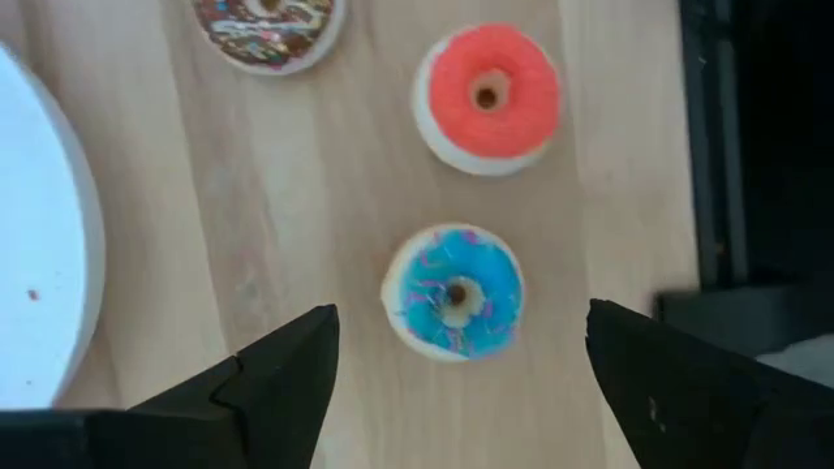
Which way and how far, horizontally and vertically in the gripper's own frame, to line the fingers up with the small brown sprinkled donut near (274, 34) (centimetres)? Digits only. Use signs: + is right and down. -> [-5.6, -7.1]
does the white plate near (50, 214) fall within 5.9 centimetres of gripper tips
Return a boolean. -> False
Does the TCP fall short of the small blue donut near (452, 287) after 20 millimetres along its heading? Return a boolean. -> True
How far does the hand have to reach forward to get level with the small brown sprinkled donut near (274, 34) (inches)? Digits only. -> 1.9
